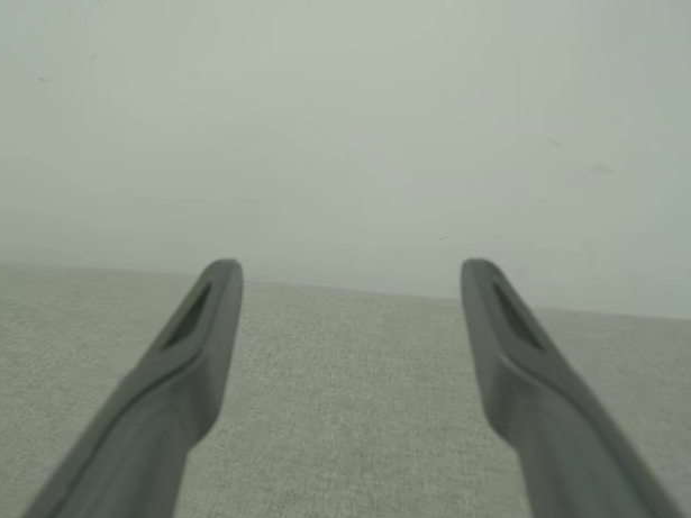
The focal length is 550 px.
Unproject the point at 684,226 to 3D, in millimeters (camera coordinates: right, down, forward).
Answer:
(364, -35, 580)

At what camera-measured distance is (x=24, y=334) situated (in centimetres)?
40.8

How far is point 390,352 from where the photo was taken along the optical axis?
1.256ft

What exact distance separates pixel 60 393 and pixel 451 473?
0.789 ft

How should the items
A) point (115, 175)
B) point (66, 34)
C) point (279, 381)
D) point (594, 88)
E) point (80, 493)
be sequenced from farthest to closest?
point (115, 175)
point (66, 34)
point (594, 88)
point (279, 381)
point (80, 493)

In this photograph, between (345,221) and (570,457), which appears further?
(345,221)

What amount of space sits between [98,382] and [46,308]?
13.5 cm

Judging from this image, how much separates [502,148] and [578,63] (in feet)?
0.359

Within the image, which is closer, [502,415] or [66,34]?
[502,415]

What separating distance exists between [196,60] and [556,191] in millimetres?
425

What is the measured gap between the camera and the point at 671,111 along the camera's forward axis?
1.766ft

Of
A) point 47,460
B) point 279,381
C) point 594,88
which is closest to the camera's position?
point 47,460

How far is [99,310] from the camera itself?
1.449 ft

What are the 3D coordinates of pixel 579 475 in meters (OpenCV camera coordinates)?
(0.028, 0.026, 0.067)

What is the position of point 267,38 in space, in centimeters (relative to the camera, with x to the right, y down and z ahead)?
(-8.3, -23.8, 58.5)

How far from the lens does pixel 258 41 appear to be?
58.8 cm

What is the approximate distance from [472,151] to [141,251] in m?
0.444

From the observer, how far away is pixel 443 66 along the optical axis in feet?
1.847

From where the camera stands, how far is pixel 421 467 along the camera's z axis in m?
0.287

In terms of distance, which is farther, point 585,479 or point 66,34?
point 66,34

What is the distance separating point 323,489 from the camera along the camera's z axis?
0.899 feet

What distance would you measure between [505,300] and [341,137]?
538mm

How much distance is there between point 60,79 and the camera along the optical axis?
65.2cm
